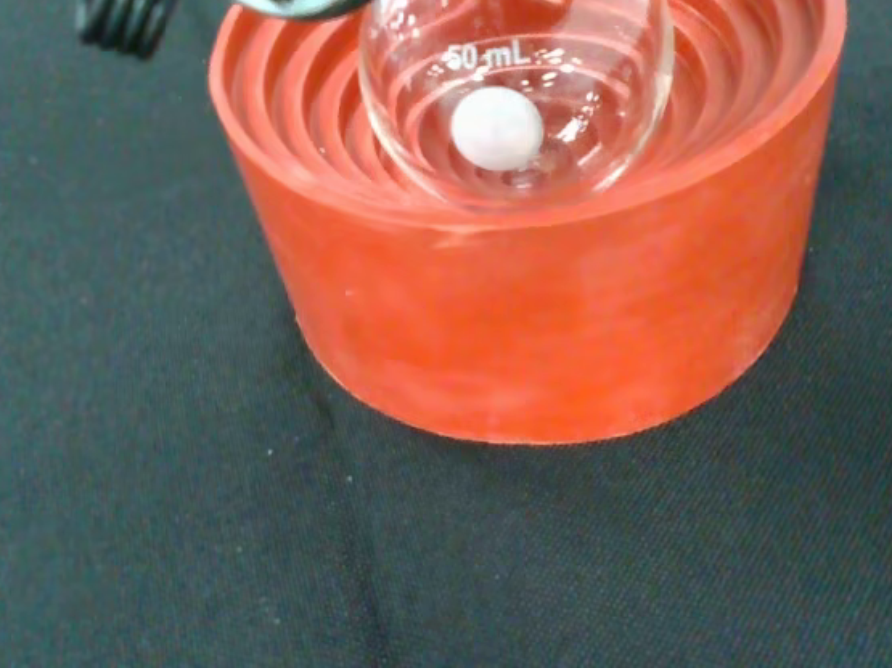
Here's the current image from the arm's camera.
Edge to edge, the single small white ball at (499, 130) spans 0.013 meters.
